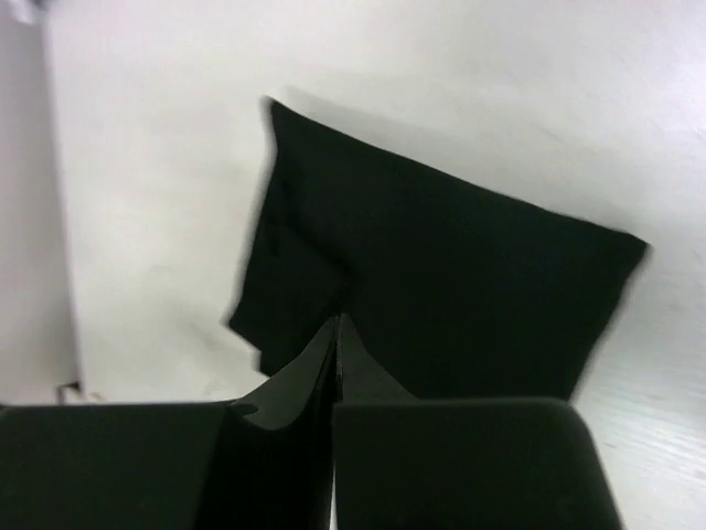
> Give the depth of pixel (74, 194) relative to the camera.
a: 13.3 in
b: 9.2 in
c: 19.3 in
c
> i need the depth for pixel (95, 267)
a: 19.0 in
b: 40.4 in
a
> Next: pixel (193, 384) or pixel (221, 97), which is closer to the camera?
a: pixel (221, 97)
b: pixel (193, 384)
a
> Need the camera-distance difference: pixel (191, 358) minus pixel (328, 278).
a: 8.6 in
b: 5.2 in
b
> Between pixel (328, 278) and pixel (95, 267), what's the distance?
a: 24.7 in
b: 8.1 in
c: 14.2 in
c
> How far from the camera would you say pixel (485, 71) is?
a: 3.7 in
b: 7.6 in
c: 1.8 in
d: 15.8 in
b
